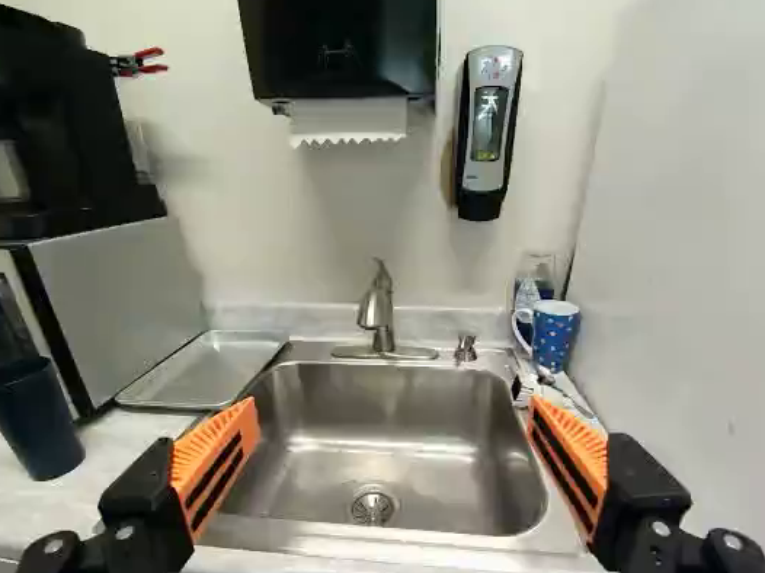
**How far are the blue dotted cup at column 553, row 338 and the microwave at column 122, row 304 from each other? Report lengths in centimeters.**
It comes to 85.4 cm.

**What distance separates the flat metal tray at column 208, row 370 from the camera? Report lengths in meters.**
It's 0.785 m away.

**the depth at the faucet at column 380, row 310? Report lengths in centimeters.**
Around 59.6 cm.

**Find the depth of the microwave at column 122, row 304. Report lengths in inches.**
Somewhere near 25.8 in.

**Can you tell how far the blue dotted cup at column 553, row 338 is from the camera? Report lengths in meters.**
Depth: 0.722 m.

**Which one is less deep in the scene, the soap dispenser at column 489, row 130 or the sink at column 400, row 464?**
The soap dispenser is closer to the camera.

